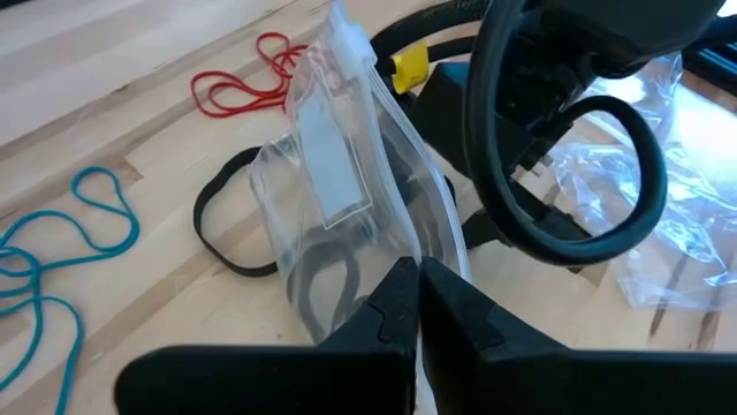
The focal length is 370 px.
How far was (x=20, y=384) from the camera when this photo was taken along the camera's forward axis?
19.5cm

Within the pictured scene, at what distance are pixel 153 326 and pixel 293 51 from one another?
26.8 cm

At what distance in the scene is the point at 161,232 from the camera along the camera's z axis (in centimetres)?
25.0

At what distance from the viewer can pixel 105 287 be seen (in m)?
0.226

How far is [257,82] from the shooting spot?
1.088 ft

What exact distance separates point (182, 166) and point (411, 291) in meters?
0.252

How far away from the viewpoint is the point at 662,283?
0.958 feet

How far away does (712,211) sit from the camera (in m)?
0.339

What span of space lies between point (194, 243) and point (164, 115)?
120 millimetres

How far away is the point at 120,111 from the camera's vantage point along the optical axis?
0.293 m

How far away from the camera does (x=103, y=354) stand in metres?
0.208

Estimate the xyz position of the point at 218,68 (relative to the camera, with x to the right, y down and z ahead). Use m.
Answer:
(-0.138, -0.128, 0.333)

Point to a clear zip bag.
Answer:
(347, 186)

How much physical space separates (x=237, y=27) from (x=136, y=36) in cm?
9.0

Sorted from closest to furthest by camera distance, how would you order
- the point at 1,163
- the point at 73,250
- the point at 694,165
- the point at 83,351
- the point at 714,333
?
the point at 83,351 → the point at 73,250 → the point at 1,163 → the point at 714,333 → the point at 694,165

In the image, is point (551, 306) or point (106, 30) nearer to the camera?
point (551, 306)

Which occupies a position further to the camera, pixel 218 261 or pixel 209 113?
pixel 209 113

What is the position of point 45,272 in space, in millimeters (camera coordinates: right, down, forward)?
(-199, 37, 225)
